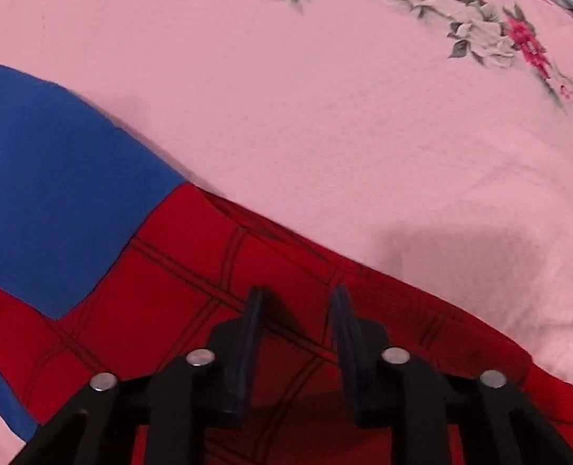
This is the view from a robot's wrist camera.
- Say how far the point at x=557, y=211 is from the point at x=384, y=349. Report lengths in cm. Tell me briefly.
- About 18.8 centimeters.
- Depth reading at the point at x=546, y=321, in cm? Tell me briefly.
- 14.0 centimeters from the camera.
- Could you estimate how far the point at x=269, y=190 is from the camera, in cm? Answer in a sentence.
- It's roughly 16.0 centimeters from the lens.
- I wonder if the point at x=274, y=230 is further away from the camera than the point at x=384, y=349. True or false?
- true
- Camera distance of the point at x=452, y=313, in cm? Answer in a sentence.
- Its depth is about 13.4 centimeters.
